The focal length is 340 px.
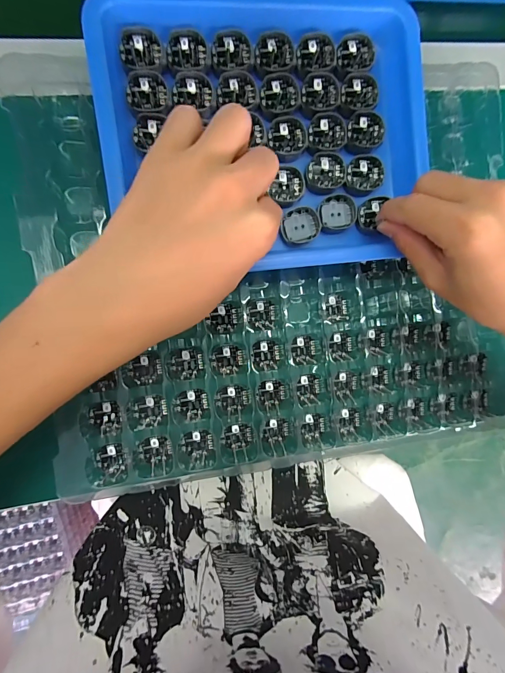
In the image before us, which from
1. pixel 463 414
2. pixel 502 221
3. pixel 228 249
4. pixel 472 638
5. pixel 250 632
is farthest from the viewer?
pixel 463 414

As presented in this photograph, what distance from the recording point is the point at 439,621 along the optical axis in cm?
21.6

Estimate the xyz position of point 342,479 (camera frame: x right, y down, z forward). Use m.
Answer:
(0.098, 0.156, 0.360)

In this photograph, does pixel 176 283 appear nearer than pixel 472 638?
Yes

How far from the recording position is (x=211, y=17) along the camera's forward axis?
234mm

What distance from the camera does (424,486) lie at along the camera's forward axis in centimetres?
113.0

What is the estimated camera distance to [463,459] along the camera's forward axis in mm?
1165

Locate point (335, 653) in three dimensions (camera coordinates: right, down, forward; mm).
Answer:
(56, 213, 219)

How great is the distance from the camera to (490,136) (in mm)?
285

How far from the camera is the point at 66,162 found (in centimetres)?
26.8

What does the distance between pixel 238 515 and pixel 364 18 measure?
1.356 ft

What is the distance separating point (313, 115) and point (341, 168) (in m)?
0.041

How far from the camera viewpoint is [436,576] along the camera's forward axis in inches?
9.78

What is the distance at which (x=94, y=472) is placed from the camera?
251mm

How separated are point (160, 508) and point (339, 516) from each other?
179 millimetres

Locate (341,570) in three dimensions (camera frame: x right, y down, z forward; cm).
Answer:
(7.4, 19.3, 27.1)

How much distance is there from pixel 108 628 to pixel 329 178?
332mm

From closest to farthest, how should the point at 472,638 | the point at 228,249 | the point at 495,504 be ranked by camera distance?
1. the point at 228,249
2. the point at 472,638
3. the point at 495,504

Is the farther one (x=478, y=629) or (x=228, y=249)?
(x=478, y=629)

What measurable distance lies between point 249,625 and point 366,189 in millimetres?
331

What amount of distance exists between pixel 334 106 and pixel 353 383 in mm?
209

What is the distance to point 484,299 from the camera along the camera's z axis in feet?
0.646
